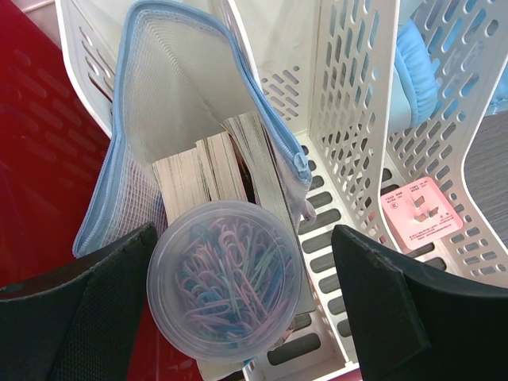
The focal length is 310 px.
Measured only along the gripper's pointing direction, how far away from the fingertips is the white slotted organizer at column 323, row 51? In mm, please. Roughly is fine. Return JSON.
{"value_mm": 178}

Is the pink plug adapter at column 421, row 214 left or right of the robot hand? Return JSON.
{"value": "right"}

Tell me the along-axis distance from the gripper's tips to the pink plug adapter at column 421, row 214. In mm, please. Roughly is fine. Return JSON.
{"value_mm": 92}

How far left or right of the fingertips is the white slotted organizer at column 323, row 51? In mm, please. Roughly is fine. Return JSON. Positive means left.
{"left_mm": -63}

